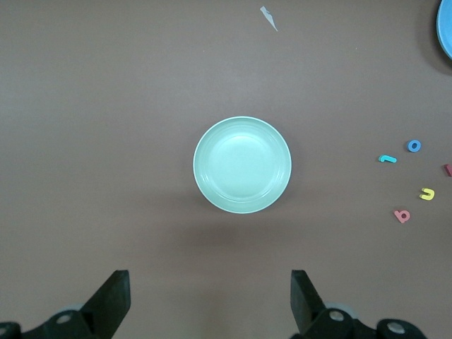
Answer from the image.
**Tell me the width of the green plate at pixel [242, 162] in the real world. [inches] Digits only.**
7.7

